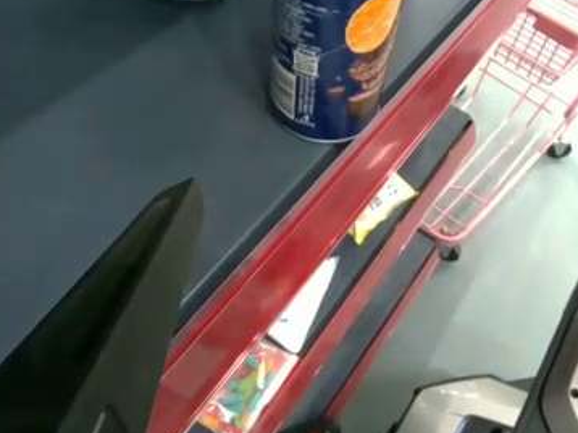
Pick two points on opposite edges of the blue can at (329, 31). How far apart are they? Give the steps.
True size ≈ 6.0 cm
Edge pixels: (275, 29), (395, 34)
Size in pixels = sqrt((395 - 275)^2 + (34 - 29)^2) = 120 px
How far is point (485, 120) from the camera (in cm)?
161.4
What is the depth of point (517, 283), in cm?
139.2
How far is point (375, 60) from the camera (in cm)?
27.5
